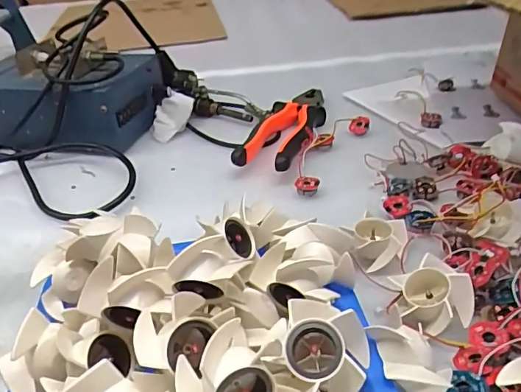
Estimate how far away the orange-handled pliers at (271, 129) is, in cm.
47.5
